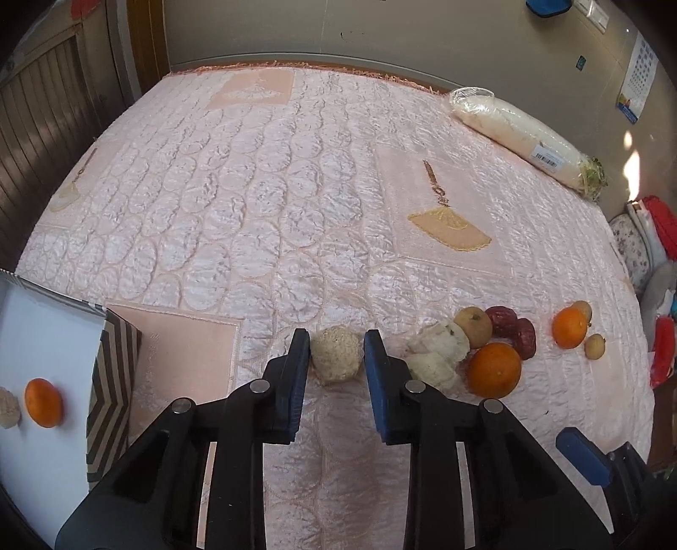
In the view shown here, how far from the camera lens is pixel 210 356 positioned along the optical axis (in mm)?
120

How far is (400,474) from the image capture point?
10.3 cm

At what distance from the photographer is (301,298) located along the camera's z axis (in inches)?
5.66

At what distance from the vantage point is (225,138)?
0.677ft

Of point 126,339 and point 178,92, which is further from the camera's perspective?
point 178,92

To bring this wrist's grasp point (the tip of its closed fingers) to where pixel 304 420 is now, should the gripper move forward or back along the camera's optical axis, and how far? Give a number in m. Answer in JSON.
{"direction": "back", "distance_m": 0.018}

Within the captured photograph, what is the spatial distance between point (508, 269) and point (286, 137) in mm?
226

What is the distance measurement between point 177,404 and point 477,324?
14.6 centimetres

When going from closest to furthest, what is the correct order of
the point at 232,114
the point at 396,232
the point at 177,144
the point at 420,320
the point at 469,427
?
the point at 469,427, the point at 420,320, the point at 396,232, the point at 177,144, the point at 232,114

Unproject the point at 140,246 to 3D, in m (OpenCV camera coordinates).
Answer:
(-0.135, -0.020, 0.143)

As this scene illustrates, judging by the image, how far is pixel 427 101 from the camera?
31.6 cm

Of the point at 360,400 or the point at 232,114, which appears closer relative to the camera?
the point at 360,400

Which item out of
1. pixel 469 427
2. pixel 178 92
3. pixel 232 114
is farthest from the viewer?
pixel 178 92

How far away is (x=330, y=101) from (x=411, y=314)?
26.5cm

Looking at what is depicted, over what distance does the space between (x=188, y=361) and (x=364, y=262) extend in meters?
0.12

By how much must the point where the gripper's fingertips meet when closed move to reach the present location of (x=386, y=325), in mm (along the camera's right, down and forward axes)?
(29, -7, 12)

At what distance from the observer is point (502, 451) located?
46 mm

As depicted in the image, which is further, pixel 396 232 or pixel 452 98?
pixel 452 98

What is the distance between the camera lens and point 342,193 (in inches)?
7.37

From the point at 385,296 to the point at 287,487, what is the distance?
0.12 meters

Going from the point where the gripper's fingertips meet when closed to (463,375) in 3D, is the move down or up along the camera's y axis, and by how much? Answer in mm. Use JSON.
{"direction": "down", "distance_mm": 24}

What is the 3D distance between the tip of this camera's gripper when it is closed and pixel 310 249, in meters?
0.06

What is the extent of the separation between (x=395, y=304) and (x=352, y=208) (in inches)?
3.01

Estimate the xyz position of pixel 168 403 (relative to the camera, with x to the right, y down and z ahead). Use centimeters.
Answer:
(-8.7, 6.6, 10.3)

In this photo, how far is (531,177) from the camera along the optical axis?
0.26m

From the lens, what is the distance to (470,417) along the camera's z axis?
0.07 metres

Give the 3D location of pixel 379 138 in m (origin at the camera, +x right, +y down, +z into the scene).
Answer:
(0.045, -0.139, 0.234)
